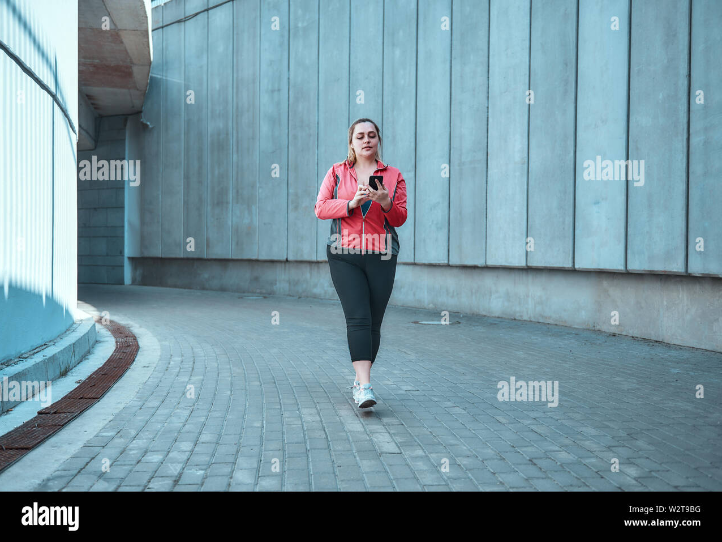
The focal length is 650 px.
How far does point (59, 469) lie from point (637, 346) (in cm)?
653

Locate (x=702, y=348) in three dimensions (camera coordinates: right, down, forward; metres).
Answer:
(3.85, 0.87, 7.37)

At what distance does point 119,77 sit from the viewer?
1789 centimetres

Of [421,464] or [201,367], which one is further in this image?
[201,367]

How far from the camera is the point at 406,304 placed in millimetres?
13336

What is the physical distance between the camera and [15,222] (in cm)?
511

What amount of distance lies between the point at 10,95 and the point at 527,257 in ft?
24.8

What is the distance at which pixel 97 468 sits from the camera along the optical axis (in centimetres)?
323

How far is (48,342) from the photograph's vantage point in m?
5.91

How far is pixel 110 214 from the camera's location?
2177 cm

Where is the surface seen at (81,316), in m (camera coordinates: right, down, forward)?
(-3.43, 0.56, 8.03)

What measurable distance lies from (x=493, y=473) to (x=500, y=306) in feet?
26.4

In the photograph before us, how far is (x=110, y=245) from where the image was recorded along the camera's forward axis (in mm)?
21766

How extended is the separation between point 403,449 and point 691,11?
21.4 ft

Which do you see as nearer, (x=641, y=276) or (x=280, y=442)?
(x=280, y=442)

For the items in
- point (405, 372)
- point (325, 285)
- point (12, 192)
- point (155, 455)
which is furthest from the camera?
point (325, 285)

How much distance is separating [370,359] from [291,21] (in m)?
13.2

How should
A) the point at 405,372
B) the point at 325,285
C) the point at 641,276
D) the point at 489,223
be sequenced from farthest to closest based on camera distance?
the point at 325,285, the point at 489,223, the point at 641,276, the point at 405,372

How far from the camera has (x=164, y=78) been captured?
19.5 m

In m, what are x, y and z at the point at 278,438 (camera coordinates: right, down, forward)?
(-0.49, 0.98, 3.84)

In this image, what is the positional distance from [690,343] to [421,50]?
24.9ft
